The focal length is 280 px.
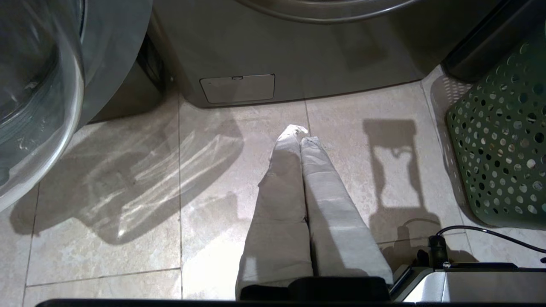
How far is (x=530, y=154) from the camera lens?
0.487 meters

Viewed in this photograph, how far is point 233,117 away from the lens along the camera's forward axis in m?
0.720

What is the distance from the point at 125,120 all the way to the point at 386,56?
64.4 centimetres

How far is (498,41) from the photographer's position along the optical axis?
62.3cm

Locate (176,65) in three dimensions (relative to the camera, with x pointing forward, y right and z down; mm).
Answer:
(540, -189, -176)

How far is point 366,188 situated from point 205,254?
0.406 metres

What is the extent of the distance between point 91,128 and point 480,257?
3.237 feet

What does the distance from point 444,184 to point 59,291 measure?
0.910 m

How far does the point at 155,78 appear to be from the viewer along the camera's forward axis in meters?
0.657

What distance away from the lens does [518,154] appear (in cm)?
50.9

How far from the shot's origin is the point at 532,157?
0.483 metres

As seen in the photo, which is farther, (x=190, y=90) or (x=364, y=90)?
(x=364, y=90)

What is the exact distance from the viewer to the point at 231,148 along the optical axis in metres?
0.695

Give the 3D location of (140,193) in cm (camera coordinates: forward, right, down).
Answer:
(65.6, -31.4, 8.9)

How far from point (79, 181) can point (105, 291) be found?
26.2 centimetres

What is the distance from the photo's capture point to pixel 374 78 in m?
0.683

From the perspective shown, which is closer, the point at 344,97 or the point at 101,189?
the point at 101,189

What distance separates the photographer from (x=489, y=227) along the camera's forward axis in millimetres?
653

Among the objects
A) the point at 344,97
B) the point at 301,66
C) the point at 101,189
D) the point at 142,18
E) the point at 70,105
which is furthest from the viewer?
the point at 344,97

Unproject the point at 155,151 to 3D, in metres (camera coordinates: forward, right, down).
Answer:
(0.687, -0.294, -0.012)

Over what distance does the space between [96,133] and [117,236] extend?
0.266 meters

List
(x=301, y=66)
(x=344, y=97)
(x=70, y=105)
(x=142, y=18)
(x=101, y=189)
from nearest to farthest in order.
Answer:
(x=70, y=105)
(x=142, y=18)
(x=301, y=66)
(x=101, y=189)
(x=344, y=97)

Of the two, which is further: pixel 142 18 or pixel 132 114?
pixel 132 114
